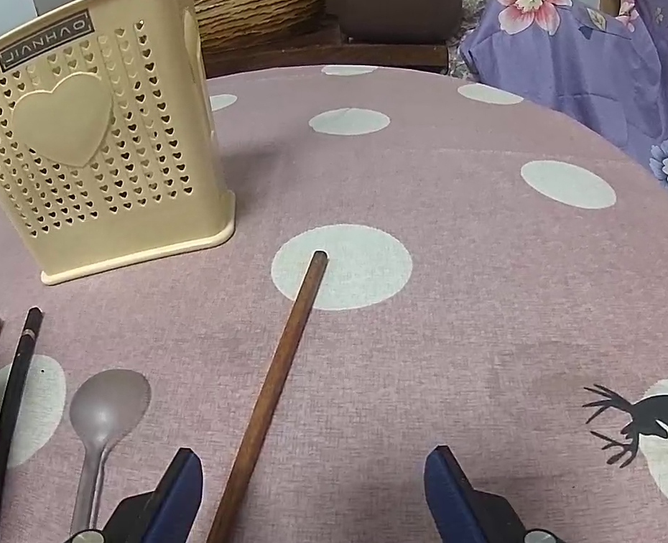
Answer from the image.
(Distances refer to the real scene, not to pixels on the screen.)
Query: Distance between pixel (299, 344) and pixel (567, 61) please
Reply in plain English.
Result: Pixel (567, 61) lies at a distance from pixel (299, 344) of about 67.0 cm.
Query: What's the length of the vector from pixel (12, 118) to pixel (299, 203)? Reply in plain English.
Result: Between pixel (12, 118) and pixel (299, 203), the distance is 17.8 cm.
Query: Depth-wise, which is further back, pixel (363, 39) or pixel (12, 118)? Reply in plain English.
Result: Between pixel (363, 39) and pixel (12, 118), the one lying at greater depth is pixel (363, 39).
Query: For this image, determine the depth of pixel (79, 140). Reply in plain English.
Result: The estimated depth of pixel (79, 140) from the camera is 19.0 cm.
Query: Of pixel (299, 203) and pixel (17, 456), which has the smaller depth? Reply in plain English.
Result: Weighing pixel (299, 203) against pixel (17, 456) for camera distance, the nearer is pixel (17, 456).
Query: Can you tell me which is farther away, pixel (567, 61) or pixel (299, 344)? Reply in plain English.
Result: Comparing pixel (299, 344) and pixel (567, 61), the more distant object is pixel (567, 61).
